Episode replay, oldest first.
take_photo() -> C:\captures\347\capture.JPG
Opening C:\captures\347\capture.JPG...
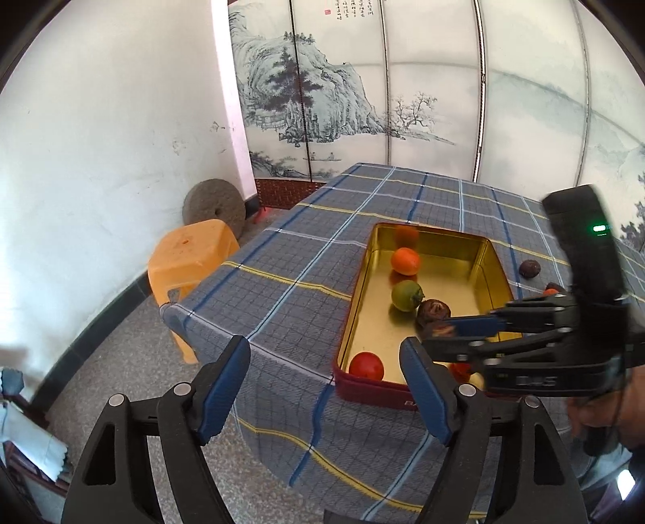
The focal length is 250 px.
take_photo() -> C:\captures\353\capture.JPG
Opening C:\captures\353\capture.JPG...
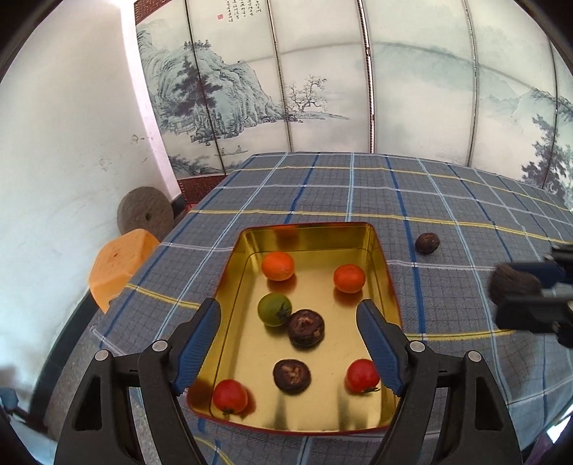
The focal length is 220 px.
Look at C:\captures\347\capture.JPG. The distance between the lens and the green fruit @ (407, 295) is 25.9 centimeters.
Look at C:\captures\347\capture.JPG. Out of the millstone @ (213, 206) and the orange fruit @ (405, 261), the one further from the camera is the millstone.
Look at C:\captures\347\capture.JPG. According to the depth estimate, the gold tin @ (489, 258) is 28.6 centimeters from the camera.
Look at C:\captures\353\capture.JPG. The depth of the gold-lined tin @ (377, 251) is 24.3 centimeters.
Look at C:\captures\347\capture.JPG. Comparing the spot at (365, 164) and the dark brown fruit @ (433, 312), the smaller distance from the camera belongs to the dark brown fruit @ (433, 312).
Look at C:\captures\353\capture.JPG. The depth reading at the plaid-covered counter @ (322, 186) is 46.4 centimeters.
